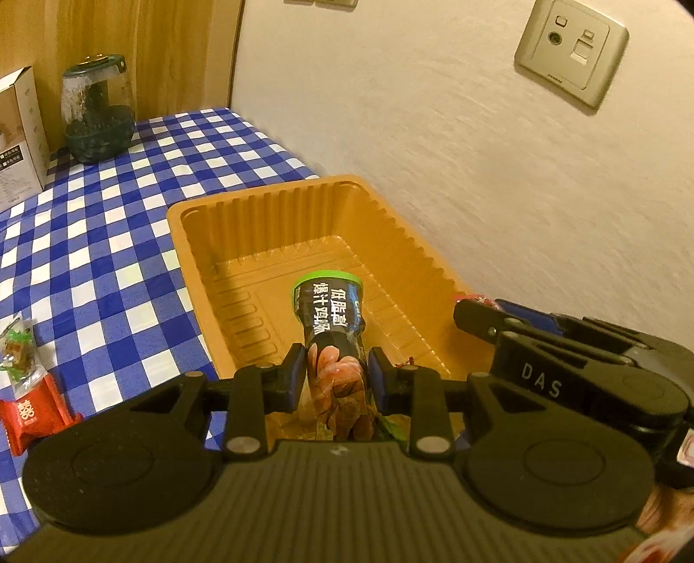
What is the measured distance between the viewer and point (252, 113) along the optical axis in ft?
1.800

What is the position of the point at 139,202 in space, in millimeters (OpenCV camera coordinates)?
(-252, -90, 349)

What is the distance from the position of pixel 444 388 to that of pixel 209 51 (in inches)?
26.14

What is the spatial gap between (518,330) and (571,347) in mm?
29

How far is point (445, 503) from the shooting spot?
43mm

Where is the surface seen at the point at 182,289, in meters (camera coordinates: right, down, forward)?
(-0.147, 0.015, 0.282)

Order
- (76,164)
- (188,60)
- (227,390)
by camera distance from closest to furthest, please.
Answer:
(227,390) → (76,164) → (188,60)

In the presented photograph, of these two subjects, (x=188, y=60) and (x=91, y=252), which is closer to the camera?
(x=91, y=252)

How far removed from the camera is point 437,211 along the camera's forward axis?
1.110 feet

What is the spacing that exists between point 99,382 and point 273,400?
0.684ft

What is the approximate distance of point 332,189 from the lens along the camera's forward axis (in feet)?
1.115

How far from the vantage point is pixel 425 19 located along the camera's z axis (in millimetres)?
246

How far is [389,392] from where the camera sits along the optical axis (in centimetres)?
9.7

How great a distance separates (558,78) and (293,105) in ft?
1.255

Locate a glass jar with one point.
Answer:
[97, 117]

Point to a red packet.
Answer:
(32,414)

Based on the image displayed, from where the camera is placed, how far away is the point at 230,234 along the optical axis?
0.301m

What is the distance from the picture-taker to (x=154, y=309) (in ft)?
0.853

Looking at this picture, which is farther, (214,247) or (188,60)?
(188,60)

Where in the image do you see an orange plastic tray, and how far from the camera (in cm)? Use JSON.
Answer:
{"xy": [207, 243], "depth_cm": 29.0}
